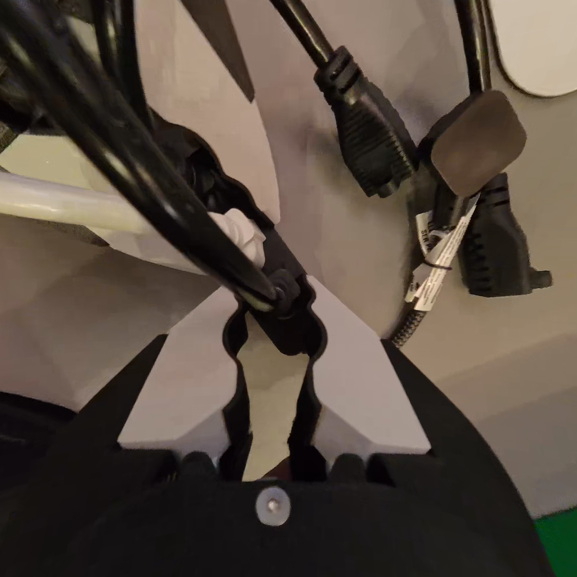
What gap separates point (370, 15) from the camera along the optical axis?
0.543 feet

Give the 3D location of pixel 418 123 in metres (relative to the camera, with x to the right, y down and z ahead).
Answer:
(0.071, -0.091, 0.173)

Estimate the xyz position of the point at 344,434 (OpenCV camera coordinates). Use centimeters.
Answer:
(1.2, 3.3, 6.5)

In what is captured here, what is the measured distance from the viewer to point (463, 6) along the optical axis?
0.129 meters

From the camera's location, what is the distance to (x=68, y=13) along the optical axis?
0.252ft

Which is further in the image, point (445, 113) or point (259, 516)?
point (445, 113)

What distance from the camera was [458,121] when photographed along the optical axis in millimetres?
132

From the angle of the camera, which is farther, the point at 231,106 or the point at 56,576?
the point at 231,106

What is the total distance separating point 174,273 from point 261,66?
0.416 feet

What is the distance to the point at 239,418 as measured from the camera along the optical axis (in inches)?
2.81

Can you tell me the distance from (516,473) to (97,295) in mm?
304

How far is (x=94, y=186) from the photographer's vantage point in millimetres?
101

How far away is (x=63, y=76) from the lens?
0.141 ft

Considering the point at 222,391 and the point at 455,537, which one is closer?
the point at 455,537

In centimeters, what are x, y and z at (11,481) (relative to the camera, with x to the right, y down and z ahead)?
(-18.3, 12.7, 17.4)

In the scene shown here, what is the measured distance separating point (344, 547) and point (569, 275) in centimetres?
21.6

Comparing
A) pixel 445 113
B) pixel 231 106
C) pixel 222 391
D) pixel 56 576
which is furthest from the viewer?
pixel 445 113

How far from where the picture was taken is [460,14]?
131 millimetres

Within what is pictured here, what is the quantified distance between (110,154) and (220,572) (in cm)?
6.7

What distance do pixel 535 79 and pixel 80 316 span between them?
0.965 ft

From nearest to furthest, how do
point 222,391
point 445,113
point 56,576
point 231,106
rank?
point 56,576
point 222,391
point 231,106
point 445,113

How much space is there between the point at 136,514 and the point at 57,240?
0.630 ft

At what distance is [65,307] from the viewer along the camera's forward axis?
0.183m
